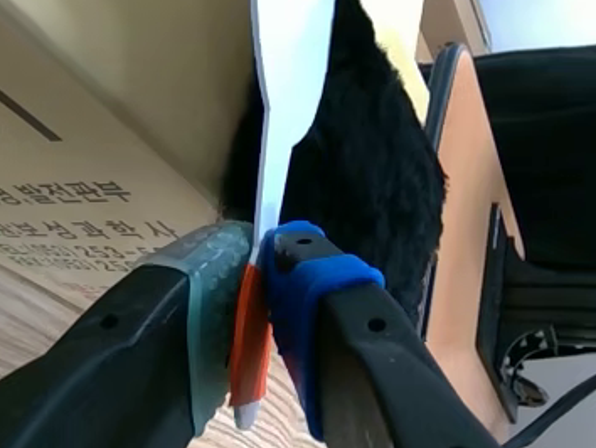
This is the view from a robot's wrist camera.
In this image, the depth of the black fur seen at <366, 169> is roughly 16 centimetres.
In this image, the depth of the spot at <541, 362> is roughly 84 centimetres.
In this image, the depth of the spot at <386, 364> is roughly 8 centimetres.
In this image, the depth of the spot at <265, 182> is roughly 13 centimetres.
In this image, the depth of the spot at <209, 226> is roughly 13 centimetres.
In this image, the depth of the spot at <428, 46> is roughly 221 centimetres.
